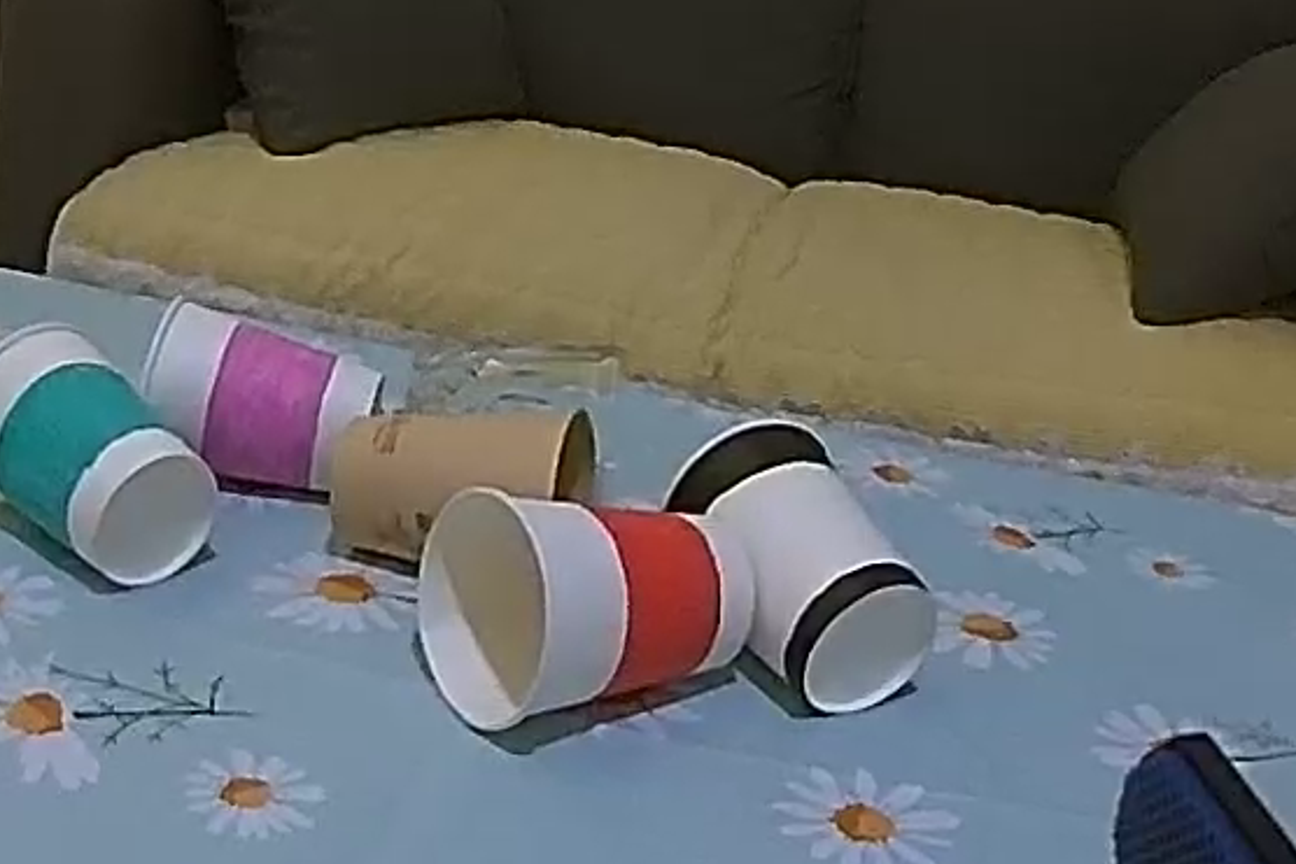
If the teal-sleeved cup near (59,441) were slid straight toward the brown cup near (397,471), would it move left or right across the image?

Right.

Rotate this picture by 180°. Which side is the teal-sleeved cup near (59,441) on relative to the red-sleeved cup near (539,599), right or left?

Right.

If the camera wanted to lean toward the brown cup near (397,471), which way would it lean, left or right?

Left.

